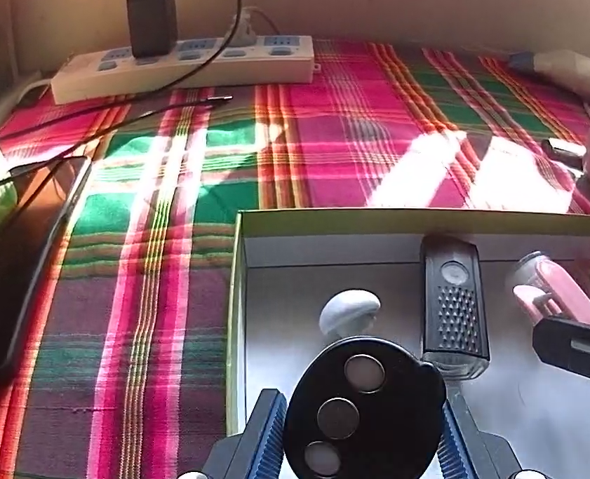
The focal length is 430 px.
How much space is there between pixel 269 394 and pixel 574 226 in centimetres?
18.3

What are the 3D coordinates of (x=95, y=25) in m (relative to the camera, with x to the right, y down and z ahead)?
(-0.246, -0.260, 0.437)

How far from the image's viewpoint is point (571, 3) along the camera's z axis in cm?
43.1

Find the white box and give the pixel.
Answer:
(238,304)

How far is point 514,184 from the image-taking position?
269mm

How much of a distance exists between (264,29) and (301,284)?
35.4cm

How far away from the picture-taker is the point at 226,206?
0.795 ft

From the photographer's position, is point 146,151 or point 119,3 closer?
point 146,151

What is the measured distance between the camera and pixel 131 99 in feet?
1.174

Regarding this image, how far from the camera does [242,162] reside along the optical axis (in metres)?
0.275

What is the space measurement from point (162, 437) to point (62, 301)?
92 millimetres

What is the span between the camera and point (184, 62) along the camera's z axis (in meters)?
0.356

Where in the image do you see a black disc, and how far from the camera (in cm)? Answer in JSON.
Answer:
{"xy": [365, 424], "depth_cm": 10.3}

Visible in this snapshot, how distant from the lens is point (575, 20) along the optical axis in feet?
1.466

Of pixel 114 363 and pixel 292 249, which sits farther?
pixel 292 249

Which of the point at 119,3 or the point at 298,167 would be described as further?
the point at 119,3

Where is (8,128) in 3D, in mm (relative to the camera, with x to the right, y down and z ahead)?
(-278, -113, 342)

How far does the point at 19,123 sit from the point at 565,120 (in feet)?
1.757

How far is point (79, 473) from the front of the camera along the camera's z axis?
5.31 inches
